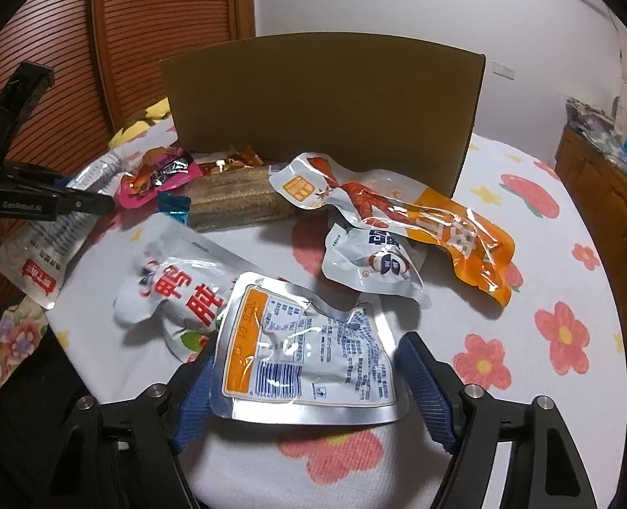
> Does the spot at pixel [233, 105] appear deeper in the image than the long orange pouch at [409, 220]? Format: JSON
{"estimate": true}
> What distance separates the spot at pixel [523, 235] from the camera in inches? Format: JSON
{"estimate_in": 6.7}
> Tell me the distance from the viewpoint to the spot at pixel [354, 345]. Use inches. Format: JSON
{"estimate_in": 4.3}
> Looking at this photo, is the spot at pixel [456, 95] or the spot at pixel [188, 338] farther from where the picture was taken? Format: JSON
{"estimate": "spot at pixel [456, 95]"}
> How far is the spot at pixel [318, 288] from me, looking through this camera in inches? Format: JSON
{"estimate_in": 5.7}
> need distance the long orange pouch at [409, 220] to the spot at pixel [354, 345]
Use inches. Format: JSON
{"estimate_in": 3.3}
